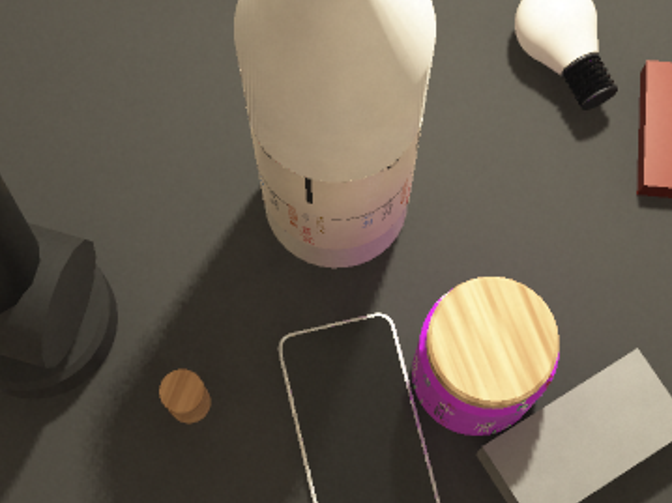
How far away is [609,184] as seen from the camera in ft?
2.53

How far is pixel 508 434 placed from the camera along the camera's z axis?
692 millimetres

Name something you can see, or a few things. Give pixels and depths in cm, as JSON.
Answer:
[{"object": "bottle", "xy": [336, 85], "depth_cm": 52.0}, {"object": "block", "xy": [669, 129], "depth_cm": 76.2}]

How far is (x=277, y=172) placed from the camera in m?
0.63

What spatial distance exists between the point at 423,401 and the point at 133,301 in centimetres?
18.4

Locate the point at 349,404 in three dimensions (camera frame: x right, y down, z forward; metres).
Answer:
(0.008, 0.089, 0.725)

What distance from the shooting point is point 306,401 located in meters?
0.72

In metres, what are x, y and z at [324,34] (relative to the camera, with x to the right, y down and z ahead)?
(-0.004, -0.087, 0.502)

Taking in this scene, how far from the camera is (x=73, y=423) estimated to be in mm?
731

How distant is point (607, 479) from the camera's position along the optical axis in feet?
2.25

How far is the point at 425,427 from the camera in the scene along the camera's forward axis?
2.392 feet

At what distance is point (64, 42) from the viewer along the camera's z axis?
2.620 ft

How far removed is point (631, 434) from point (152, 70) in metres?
0.37
